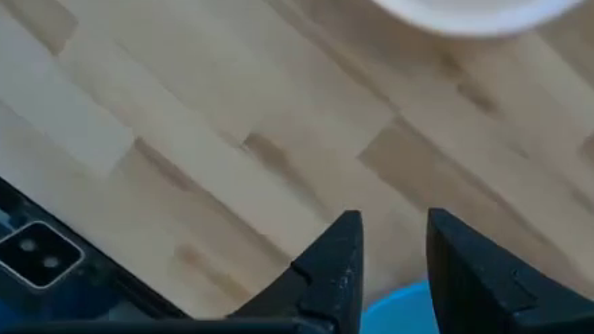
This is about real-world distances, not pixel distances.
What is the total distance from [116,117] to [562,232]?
0.313m

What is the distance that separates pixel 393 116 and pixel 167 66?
149mm

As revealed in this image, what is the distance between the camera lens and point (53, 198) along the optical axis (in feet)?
1.115

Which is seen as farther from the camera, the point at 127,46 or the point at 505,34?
the point at 127,46

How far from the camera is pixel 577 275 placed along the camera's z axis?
0.939 ft

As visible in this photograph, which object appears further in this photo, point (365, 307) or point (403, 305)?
point (365, 307)

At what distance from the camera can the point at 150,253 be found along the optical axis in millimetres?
340

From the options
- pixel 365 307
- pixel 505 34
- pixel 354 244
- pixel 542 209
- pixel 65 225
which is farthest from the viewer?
pixel 65 225

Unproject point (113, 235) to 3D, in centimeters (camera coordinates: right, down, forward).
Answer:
(-13.3, 5.0, 34.1)

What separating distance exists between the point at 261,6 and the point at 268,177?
111 mm

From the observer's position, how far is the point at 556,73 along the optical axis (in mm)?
248

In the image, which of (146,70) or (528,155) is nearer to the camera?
(528,155)

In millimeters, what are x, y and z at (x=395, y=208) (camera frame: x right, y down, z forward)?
(68, 28, 295)

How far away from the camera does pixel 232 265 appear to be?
332 millimetres

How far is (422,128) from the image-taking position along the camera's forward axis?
275 millimetres

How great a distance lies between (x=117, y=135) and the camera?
12.38 inches

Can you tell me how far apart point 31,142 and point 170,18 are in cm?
13.7

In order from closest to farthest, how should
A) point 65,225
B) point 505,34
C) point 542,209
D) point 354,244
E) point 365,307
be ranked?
point 354,244 < point 505,34 < point 542,209 < point 365,307 < point 65,225

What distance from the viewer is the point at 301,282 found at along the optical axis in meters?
0.069

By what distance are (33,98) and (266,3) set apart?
0.174m

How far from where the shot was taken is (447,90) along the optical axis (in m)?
0.264

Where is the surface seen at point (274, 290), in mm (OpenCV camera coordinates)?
(-3, 18, 67)

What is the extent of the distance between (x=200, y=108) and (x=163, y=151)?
0.042 metres
